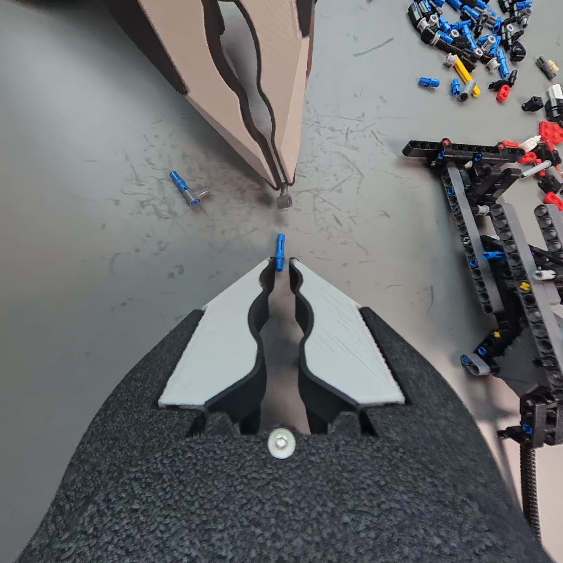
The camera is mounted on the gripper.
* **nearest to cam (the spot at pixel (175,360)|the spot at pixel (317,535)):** the spot at pixel (317,535)
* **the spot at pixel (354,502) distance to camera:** 0.043m
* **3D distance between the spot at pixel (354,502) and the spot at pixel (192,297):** 0.125m
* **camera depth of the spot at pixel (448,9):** 0.225m
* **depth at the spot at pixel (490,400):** 0.165m
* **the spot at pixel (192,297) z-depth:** 0.145m
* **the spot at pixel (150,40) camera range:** 0.109m
